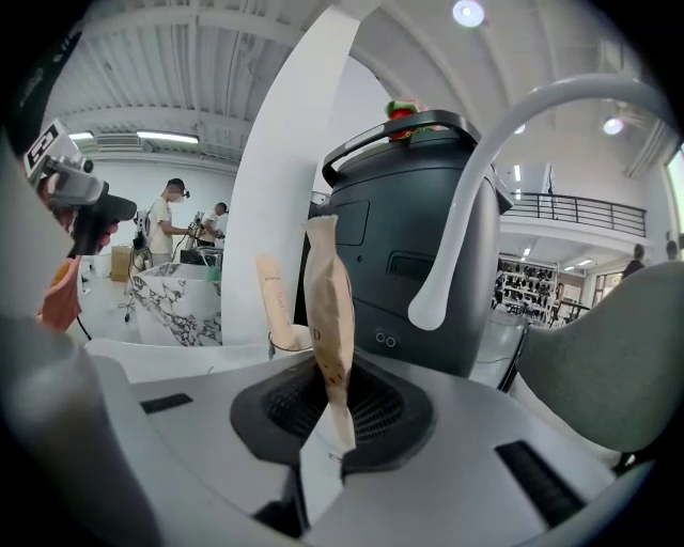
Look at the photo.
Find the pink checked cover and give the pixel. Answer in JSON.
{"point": null}
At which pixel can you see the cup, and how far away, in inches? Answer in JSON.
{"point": [289, 343], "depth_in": 8.7}
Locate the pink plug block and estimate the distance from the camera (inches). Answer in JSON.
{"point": null, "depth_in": null}
